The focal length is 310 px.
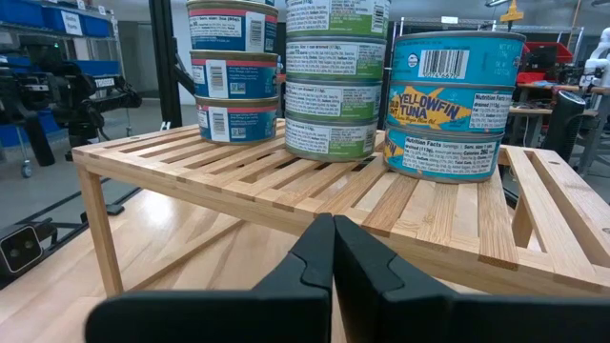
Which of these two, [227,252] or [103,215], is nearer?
[103,215]

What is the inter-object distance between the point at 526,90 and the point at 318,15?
14.588ft

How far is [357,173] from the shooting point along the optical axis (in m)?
0.229

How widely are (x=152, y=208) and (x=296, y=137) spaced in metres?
0.395

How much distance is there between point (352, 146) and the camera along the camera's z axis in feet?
0.836

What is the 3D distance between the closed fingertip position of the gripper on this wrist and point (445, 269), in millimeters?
62

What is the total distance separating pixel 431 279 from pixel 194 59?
0.289m

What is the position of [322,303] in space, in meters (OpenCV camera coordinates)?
(0.002, 0.015, 0.035)

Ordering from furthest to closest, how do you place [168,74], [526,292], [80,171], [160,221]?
[168,74]
[160,221]
[80,171]
[526,292]

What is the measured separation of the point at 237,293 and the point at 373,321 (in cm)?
4.0

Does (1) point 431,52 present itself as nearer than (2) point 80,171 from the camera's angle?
Yes

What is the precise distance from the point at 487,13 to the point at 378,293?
17.944 ft

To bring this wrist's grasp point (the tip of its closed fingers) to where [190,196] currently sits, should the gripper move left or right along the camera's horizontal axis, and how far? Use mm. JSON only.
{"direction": "left", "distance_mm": 91}

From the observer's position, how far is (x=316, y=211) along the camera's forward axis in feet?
0.547

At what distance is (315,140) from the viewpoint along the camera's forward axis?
0.252 m

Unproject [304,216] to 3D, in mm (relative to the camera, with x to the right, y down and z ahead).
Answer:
(-1, 24, 170)

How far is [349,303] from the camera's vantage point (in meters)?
0.083

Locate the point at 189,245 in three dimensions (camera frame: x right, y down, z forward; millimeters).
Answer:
(-162, 99, 423)

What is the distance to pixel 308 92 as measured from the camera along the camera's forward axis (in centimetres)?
24.2

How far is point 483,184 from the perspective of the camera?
0.696ft

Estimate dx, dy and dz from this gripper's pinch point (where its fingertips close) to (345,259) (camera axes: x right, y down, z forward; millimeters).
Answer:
(0, 5, -24)

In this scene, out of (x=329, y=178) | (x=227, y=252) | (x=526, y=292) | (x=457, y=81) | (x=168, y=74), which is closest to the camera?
(x=526, y=292)

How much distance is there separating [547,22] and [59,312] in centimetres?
594.2

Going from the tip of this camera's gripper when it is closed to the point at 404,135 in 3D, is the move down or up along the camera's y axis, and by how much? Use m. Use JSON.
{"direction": "up", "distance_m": 0.045}

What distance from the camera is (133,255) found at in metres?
0.406

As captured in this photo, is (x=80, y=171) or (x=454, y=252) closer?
(x=454, y=252)

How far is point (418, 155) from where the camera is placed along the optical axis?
0.698 ft
